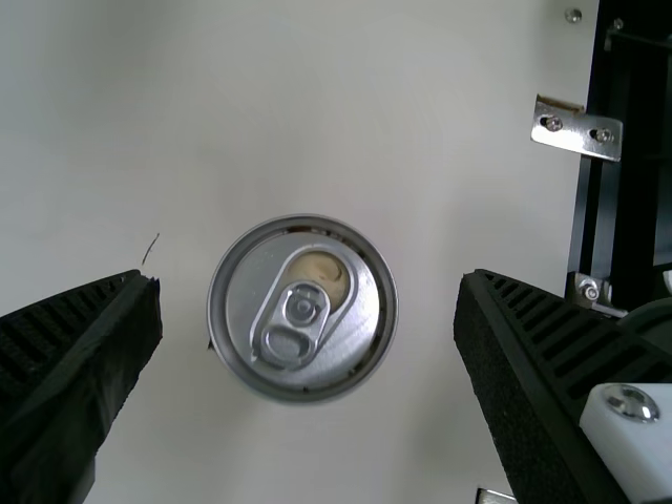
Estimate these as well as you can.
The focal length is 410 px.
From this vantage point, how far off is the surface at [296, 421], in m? 0.253 m
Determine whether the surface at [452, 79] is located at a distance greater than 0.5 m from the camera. nope
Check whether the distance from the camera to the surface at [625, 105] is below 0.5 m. yep
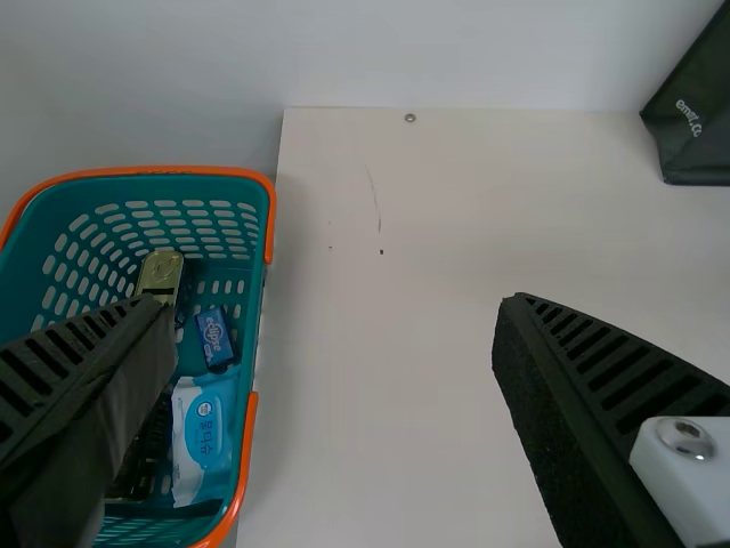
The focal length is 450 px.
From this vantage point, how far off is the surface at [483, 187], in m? 0.542 m
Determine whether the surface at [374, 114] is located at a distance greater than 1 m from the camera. nope
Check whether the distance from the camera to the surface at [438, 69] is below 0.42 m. nope
